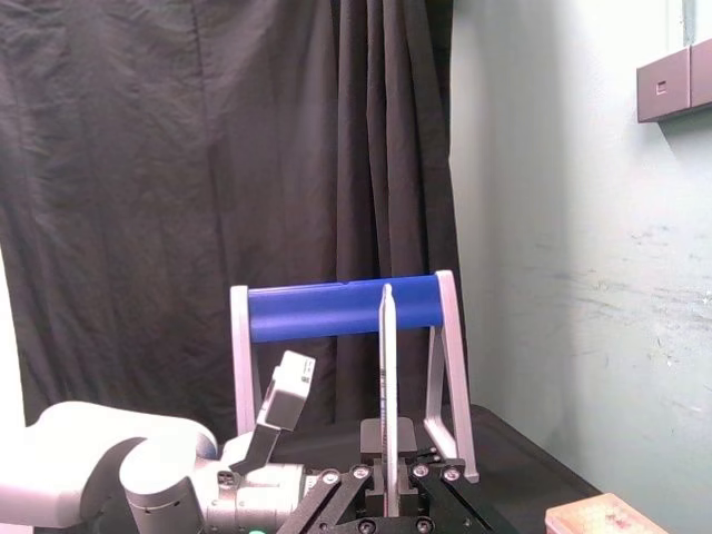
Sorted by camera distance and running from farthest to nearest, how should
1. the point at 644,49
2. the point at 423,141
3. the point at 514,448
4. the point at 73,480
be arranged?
the point at 423,141
the point at 644,49
the point at 514,448
the point at 73,480

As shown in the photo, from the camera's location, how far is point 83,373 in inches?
53.95

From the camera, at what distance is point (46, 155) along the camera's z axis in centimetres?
130.1

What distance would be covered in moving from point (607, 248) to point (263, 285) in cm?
87.7

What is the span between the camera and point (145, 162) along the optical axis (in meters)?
1.270

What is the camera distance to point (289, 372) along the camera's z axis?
0.312 metres

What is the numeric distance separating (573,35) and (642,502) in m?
0.917

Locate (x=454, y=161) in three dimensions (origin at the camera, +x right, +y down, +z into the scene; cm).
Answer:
(30.1, -36.0, 140.0)

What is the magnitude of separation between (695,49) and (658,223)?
26.1cm

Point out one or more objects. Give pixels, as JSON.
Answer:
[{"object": "rod", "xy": [386, 379]}]

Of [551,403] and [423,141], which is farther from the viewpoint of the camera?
[551,403]

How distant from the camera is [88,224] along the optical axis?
4.304 feet

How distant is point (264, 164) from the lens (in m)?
1.231

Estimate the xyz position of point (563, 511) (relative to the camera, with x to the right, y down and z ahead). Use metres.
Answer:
(0.205, 0.239, 0.438)

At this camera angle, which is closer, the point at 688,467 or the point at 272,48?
the point at 688,467

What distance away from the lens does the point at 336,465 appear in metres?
0.646

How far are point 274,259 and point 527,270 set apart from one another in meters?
0.687

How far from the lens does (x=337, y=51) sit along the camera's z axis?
1137 millimetres
